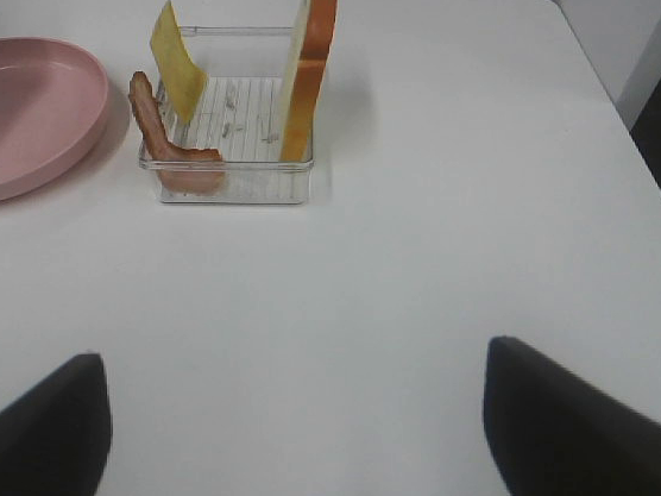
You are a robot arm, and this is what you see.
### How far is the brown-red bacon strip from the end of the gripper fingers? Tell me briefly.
About 36.8 cm.

